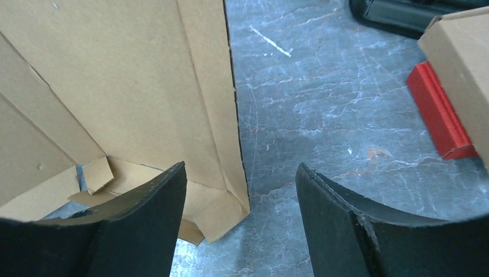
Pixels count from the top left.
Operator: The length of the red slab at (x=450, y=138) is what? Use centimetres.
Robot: Around 8.4 centimetres, longest side.
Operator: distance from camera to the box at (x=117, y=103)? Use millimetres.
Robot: I'd estimate 167 millimetres.
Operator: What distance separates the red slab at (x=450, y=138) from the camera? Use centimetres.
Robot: It's roughly 19.1 centimetres from the lens.
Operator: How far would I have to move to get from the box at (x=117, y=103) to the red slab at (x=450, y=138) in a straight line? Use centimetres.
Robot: 24.7 centimetres or so.
